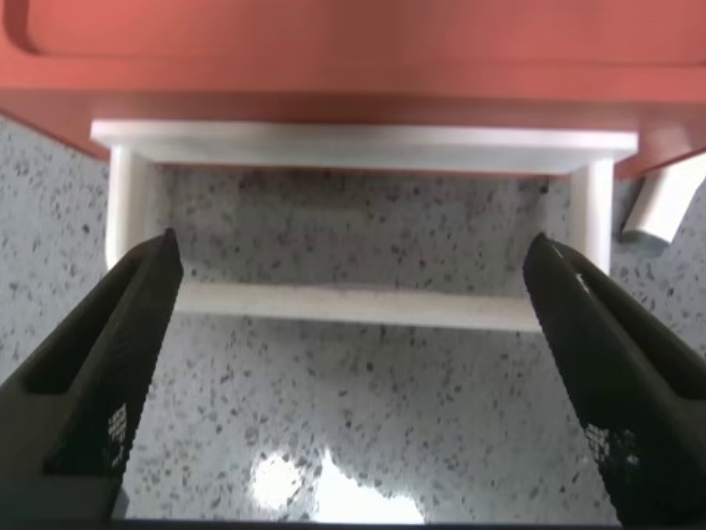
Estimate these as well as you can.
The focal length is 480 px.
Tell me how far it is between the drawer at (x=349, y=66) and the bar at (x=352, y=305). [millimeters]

64

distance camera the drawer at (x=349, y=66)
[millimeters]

105

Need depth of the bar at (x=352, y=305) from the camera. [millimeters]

139

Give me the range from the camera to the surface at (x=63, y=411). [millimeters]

67

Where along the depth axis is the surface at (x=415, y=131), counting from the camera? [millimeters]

125

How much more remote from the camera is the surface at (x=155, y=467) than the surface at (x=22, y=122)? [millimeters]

53

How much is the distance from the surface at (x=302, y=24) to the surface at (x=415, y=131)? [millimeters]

38

